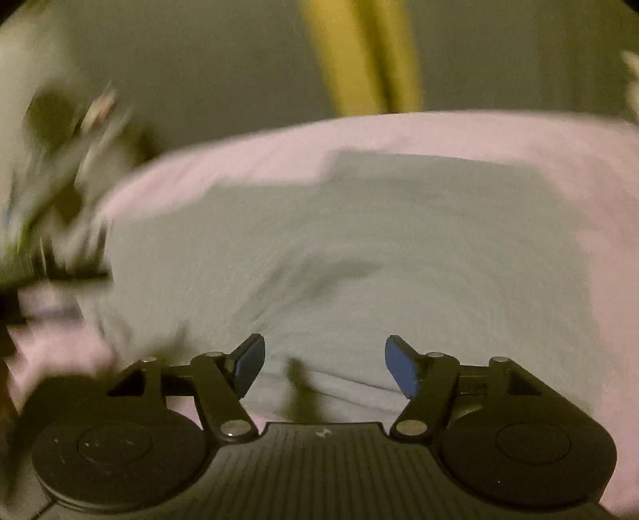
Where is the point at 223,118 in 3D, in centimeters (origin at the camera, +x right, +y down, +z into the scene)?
(-52.3, -79.4, 131.4)

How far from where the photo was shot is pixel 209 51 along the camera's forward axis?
1042mm

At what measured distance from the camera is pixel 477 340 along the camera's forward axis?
0.584 feet

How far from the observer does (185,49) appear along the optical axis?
3.443 ft

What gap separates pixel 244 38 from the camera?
3.195ft

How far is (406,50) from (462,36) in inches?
9.07

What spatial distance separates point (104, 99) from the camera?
1408mm

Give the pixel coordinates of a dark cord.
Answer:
[297,379]

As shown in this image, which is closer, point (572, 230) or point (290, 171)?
point (572, 230)

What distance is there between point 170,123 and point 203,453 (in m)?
1.886

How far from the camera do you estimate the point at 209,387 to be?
0.075m

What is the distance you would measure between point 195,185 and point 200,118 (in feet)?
3.962

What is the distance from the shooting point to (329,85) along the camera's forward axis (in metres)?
1.070

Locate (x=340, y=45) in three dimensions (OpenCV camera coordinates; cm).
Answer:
(5.3, -89.4, 92.1)

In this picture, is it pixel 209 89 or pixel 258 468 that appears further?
pixel 209 89

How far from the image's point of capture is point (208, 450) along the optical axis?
0.164 ft

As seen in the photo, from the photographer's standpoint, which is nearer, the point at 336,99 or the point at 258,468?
the point at 258,468

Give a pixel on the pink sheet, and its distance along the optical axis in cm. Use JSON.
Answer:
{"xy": [439, 132], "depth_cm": 37.7}

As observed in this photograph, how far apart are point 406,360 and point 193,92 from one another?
5.457ft

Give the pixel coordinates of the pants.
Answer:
(399,248)
